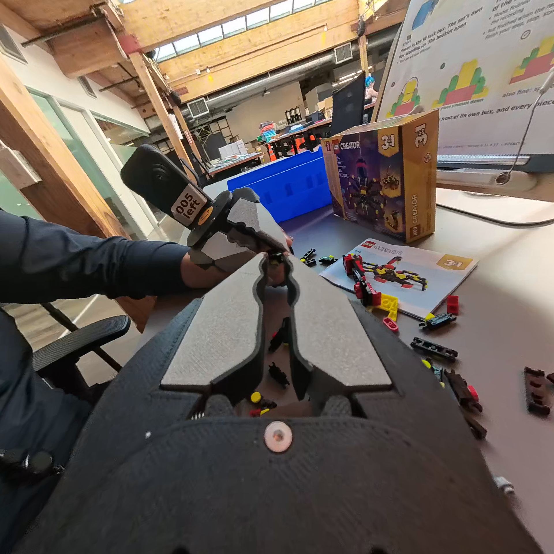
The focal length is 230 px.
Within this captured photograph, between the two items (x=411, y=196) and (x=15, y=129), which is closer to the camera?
(x=411, y=196)

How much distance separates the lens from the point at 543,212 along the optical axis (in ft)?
0.874

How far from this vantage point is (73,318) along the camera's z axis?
2285mm

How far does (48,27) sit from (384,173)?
613.0 centimetres

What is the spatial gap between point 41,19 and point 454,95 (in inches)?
235.24

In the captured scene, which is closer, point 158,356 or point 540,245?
point 158,356

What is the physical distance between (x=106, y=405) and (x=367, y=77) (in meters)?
4.924

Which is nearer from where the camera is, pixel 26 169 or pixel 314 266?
pixel 314 266

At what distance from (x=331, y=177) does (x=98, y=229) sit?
3.329ft

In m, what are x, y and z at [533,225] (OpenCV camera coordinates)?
(0.286, -0.057, 0.259)

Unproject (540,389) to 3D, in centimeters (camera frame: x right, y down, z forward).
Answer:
(15.5, 6.6, 13.7)

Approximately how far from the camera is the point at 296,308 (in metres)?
0.091

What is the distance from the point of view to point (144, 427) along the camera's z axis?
0.179ft

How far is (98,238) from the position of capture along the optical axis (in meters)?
0.408

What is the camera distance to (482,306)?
197 millimetres

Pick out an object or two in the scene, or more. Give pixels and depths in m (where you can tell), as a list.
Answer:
- grey table [494,269]: 0.226 m
- red-and-yellow partial build [368,295]: 0.225 m
- blue bin [282,189]: 0.489 m
- instruction booklet [398,274]: 0.261 m
- small black-and-yellow sub-assembly [275,257]

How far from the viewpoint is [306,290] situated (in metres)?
0.101

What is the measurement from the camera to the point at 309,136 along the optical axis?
443.9cm
